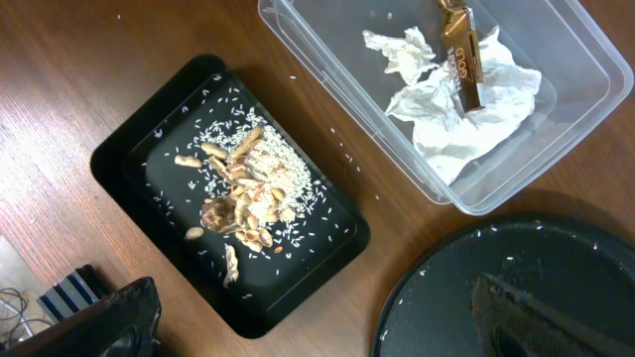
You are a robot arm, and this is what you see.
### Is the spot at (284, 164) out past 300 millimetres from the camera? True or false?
true

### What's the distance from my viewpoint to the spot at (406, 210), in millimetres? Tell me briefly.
Approximately 382 millimetres.

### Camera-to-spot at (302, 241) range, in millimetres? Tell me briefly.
Estimated at 378 millimetres.

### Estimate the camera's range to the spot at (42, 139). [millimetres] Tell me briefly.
About 380 millimetres from the camera.

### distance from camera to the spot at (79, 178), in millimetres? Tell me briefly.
Approximately 381 millimetres.

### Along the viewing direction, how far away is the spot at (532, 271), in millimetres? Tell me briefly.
380 millimetres from the camera.

